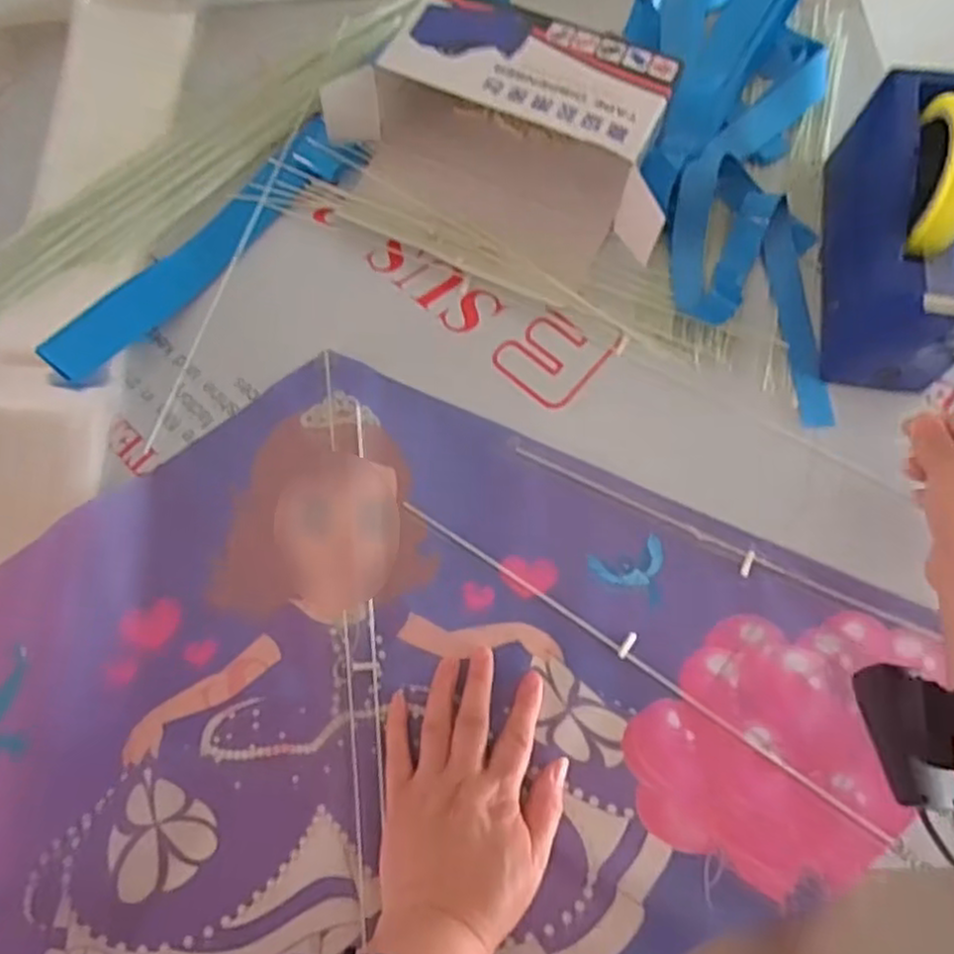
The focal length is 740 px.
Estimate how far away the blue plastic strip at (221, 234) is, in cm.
59.3
